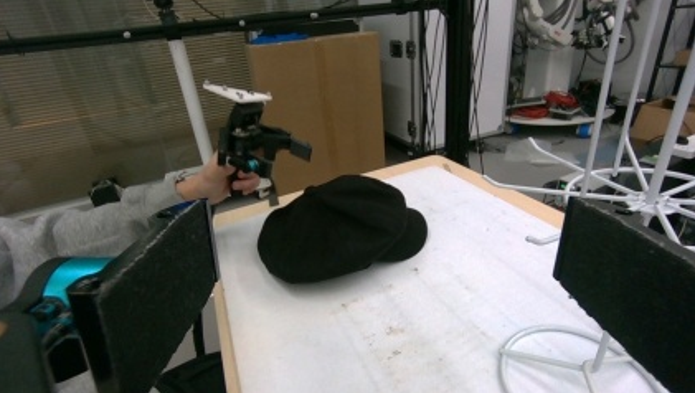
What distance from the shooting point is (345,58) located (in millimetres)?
2003

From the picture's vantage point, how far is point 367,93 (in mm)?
2127

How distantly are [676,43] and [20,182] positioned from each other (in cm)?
457.3

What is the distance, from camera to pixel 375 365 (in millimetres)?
369

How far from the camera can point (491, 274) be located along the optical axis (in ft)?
1.559

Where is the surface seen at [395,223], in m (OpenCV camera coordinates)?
(0.065, 0.037, 0.487)

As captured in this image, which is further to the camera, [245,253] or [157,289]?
[245,253]

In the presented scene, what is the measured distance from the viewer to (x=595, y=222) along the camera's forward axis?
83mm

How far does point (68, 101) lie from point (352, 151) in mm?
1615

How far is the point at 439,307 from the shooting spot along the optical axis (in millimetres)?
431

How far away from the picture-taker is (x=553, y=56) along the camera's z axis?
9.459ft

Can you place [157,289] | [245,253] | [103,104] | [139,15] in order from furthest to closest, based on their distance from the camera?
[103,104] > [139,15] > [245,253] > [157,289]

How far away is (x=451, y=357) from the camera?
1.206 feet

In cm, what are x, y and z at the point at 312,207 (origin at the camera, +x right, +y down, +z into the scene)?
(-5.0, 1.6, 52.5)

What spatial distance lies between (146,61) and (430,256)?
2.105 metres

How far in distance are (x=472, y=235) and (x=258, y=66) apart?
63.23 inches

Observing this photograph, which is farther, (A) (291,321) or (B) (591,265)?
(A) (291,321)

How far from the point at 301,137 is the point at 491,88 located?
141.6cm

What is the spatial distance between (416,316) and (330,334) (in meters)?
0.103

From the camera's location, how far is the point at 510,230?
1.838 feet

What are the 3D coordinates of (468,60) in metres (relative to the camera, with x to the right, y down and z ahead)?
(0.253, -0.286, 0.752)

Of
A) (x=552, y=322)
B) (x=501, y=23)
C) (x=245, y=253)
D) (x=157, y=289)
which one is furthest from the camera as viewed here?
(x=501, y=23)

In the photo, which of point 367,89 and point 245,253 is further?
point 367,89
